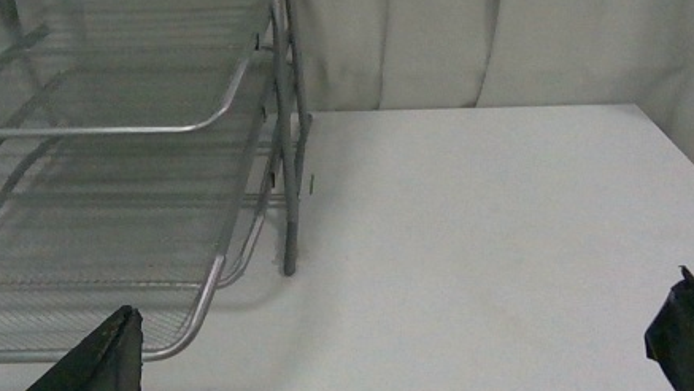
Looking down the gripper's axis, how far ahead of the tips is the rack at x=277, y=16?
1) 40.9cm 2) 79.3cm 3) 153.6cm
1
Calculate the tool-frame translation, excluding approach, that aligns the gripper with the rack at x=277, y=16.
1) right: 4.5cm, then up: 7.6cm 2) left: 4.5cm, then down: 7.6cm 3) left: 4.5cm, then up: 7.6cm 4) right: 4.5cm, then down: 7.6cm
2
